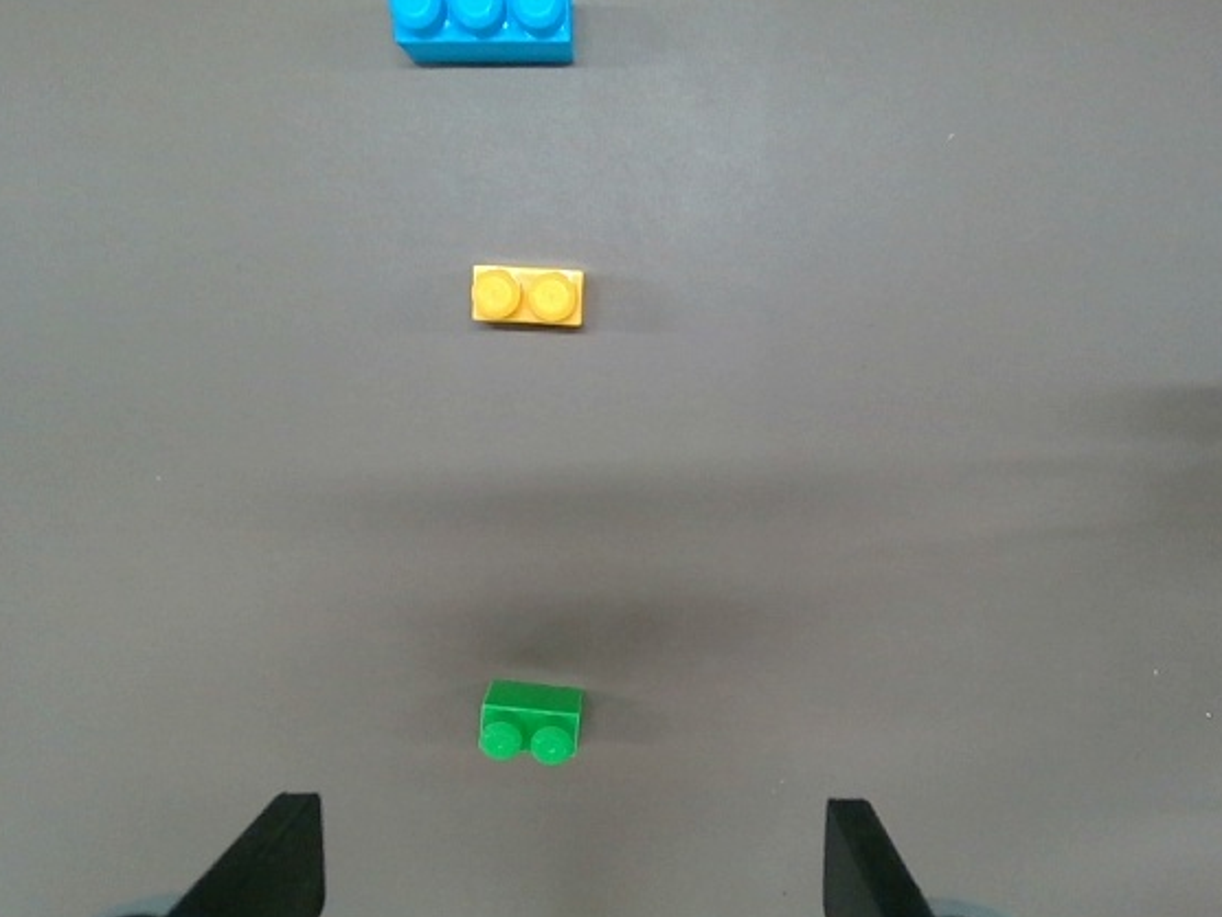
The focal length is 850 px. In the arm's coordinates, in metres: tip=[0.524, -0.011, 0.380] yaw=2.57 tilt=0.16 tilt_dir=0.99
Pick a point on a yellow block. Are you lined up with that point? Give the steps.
Yellow block: at (527, 297)
Where the gripper would land: (615, 440)
Error right in the image: about -0.048 m
Error up in the image: about 0.091 m
Image right, in the arm's axes = (cos(yaw), sin(yaw)) = (cos(2.57), sin(2.57)) = (-0.841, 0.541)
Image up, in the arm's axes = (-sin(yaw), cos(yaw)) = (-0.541, -0.841)
Move = error right * image right + error up * image up = -0.048 * (-0.841, 0.541) + 0.091 * (-0.541, -0.841) = (-0.009, -0.102) m
Goal = tip + move = (0.524, -0.011) + (-0.009, -0.102) = (0.515, -0.113) m
Length of the move = sqrt((-0.009)^2 + (-0.102)^2) = 0.102 m
Lined up (within 0.02 m)? 0.102 >= 0.02, so no
